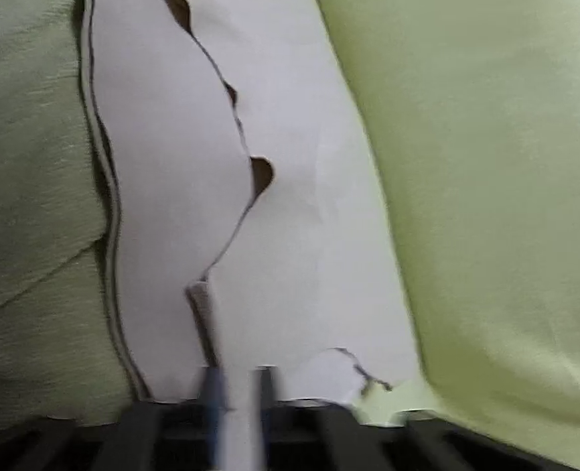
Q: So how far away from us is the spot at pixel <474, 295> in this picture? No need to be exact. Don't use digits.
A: fifty-seven centimetres
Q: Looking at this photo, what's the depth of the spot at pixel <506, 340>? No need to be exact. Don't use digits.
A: fifty-five centimetres
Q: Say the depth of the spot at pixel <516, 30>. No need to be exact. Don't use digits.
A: fifty-three centimetres
